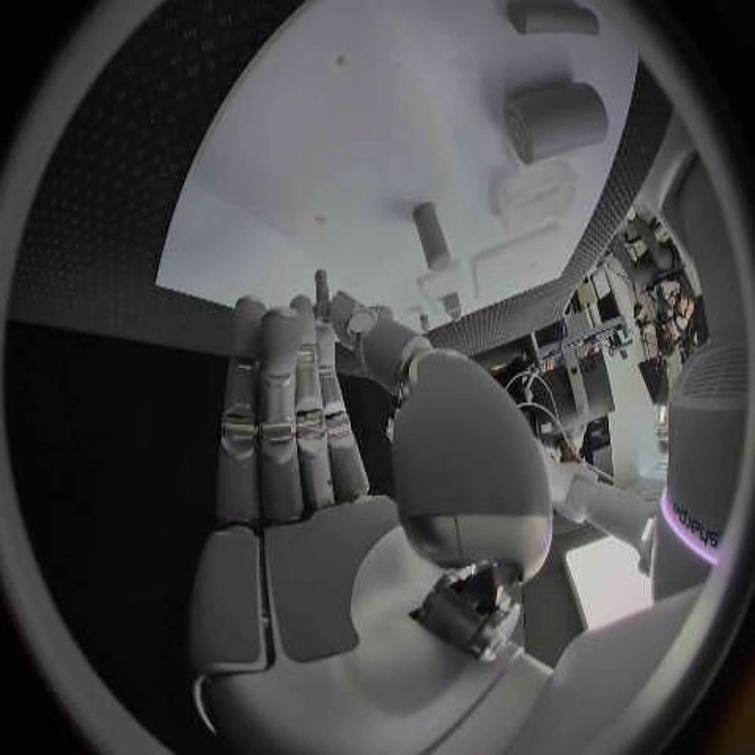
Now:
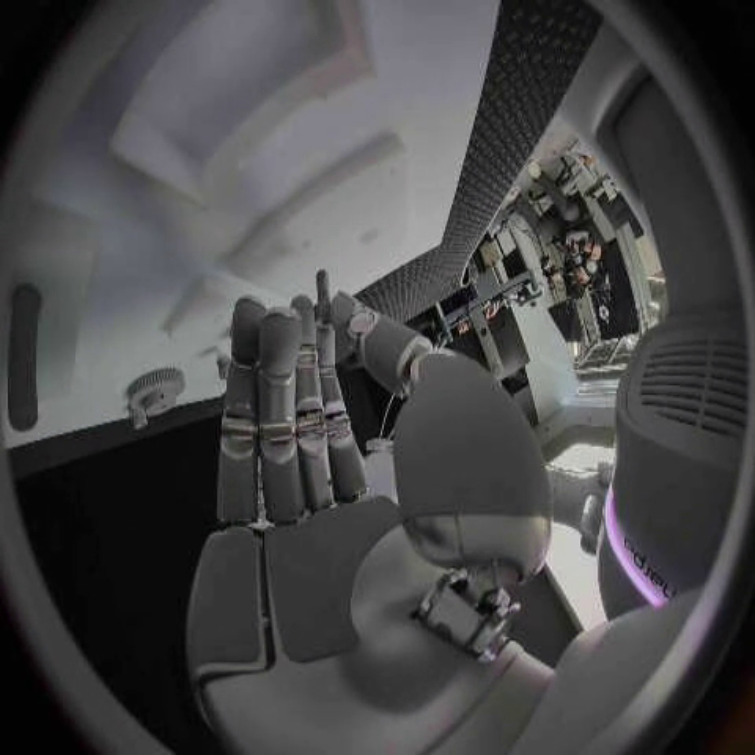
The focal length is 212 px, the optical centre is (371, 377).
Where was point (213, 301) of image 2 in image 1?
[453, 274]
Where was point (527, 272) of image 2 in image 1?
[619, 318]
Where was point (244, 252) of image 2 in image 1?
[484, 255]
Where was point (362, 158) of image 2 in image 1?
[545, 230]
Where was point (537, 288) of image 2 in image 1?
[627, 335]
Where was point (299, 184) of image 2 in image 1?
[521, 235]
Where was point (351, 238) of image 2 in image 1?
[522, 264]
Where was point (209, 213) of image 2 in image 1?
[490, 233]
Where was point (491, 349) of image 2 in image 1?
[579, 390]
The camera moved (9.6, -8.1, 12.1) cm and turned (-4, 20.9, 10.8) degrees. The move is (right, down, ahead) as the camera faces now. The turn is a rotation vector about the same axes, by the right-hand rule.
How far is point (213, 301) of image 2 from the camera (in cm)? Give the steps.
Same point in image 1: (453, 274)
Lens distortion: too large to triangulate
Estimated depth ≈ 11.7 cm
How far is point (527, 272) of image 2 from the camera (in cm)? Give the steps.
Same point in image 1: (619, 318)
Lens distortion: too large to triangulate
Estimated depth ≈ 97.3 cm
